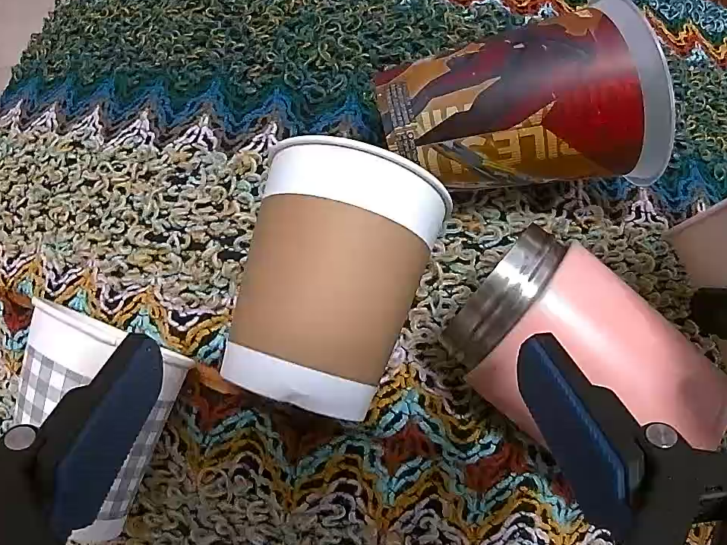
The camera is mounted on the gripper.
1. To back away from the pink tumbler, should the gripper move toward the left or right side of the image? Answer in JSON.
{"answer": "left"}
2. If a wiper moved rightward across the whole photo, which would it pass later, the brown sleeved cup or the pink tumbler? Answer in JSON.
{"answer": "the pink tumbler"}
